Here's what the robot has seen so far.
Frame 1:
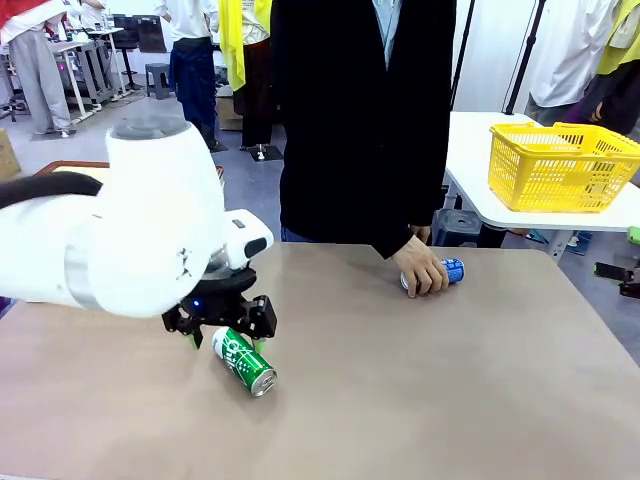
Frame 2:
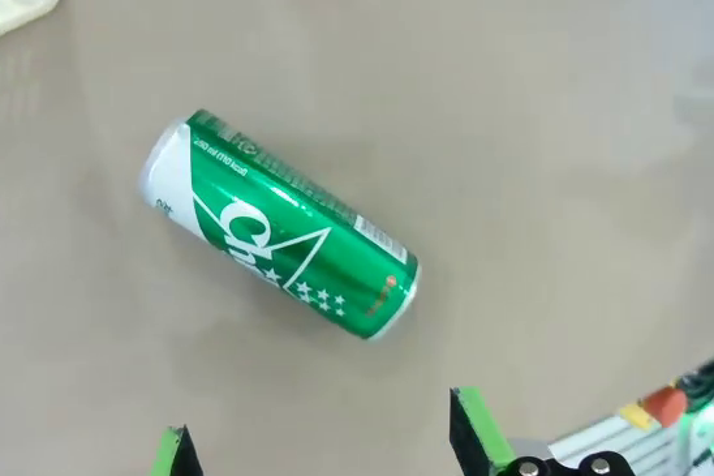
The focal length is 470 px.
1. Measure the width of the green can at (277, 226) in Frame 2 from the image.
0.051 m
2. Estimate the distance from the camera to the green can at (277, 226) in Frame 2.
0.204 m
